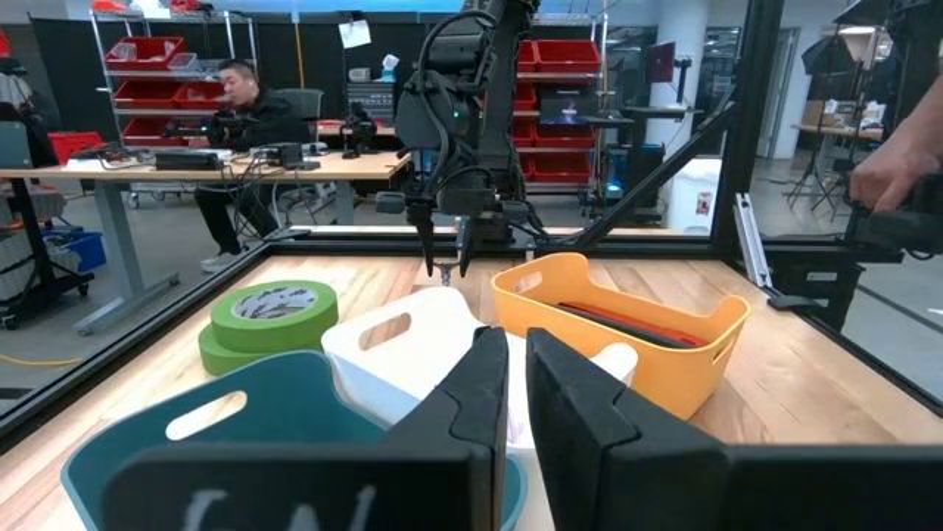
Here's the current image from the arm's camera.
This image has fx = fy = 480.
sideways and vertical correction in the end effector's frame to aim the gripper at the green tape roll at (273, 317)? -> Shift 20 centimetres left and 14 centimetres down.
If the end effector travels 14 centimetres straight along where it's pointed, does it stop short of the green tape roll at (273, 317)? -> Yes.
